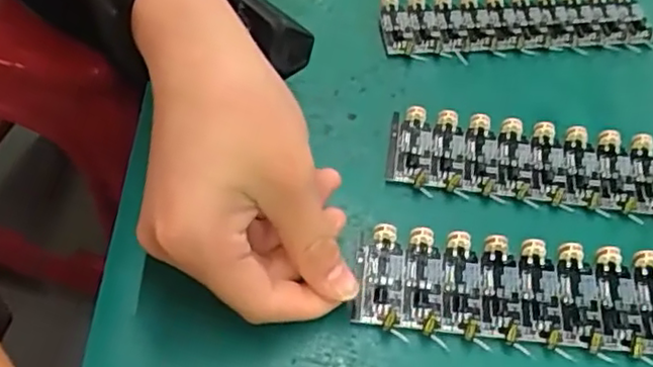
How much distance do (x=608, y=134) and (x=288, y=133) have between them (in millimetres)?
173

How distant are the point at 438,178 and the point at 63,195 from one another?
3.715 ft

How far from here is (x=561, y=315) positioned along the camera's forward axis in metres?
0.265

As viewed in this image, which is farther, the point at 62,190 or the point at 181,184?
the point at 62,190

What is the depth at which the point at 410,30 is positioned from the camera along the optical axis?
1.222ft

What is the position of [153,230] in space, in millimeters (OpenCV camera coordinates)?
(-60, 16, 231)

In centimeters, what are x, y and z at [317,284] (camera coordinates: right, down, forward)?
(-0.3, 3.8, 25.2)

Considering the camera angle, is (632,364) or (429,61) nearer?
(632,364)

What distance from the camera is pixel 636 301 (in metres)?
0.270

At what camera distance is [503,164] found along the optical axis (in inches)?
12.40

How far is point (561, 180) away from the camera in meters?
0.308

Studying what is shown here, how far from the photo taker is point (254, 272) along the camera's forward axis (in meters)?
0.235

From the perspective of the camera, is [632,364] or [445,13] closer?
[632,364]

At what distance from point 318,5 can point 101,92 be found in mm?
378

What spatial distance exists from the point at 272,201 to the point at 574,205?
147 millimetres

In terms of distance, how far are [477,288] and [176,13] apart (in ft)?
0.520

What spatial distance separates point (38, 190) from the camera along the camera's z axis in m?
1.293

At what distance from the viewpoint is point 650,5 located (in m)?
0.401

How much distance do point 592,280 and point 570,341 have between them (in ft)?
0.099

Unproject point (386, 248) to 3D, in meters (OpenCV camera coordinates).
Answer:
(0.025, 0.027, 0.281)

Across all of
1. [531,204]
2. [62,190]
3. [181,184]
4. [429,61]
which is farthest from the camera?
[62,190]

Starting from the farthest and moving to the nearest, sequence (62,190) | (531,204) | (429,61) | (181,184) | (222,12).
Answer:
(62,190) > (429,61) > (531,204) > (222,12) > (181,184)

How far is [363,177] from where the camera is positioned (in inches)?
12.19
